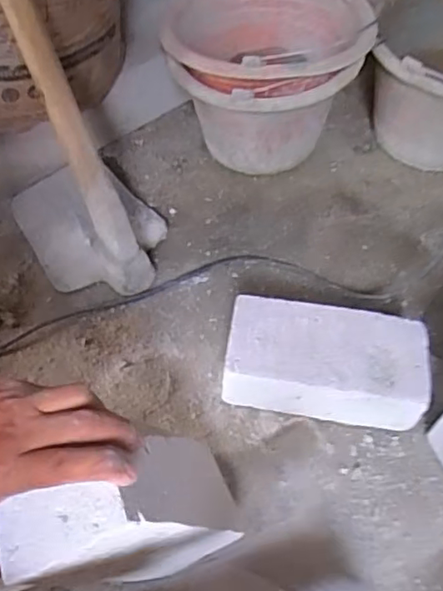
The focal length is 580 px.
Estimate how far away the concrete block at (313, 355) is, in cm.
61.4
